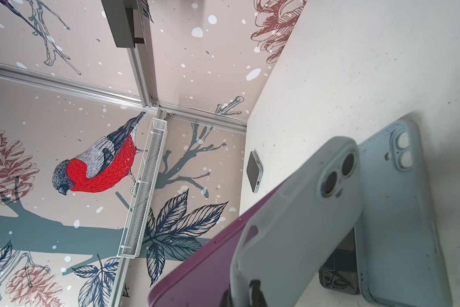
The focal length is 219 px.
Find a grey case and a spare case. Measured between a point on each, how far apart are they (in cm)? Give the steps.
Grey case: at (296, 226), depth ≈ 12.0 cm
Spare case: at (405, 220), depth ≈ 18.4 cm
Gap in the image plane ≈ 10.8 cm
Depth gap = 18.4 - 12.0 = 6.4 cm
Total distance = sqrt(gap in the image plane^2 + depth gap^2) = sqrt(10.8^2 + 6.4^2) = 12.6 cm
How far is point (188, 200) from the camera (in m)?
0.846
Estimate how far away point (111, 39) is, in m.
0.654
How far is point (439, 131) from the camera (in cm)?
17.1
